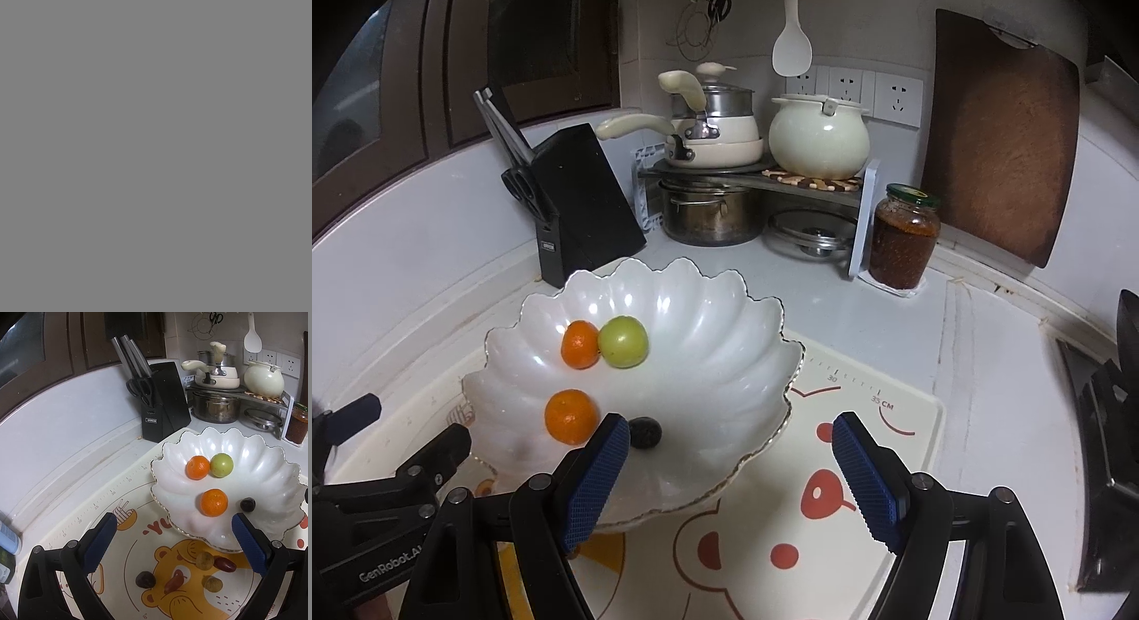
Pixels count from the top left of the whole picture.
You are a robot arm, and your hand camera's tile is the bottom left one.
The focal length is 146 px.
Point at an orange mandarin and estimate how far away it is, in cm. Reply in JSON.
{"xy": [198, 468], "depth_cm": 27.5}
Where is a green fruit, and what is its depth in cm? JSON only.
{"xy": [221, 465], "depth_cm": 26.9}
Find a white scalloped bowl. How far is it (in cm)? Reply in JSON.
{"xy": [266, 463], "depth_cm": 28.4}
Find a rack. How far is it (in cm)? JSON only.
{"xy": [276, 405], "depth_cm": 34.6}
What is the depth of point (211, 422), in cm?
51.8
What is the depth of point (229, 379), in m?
0.407
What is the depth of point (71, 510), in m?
0.263
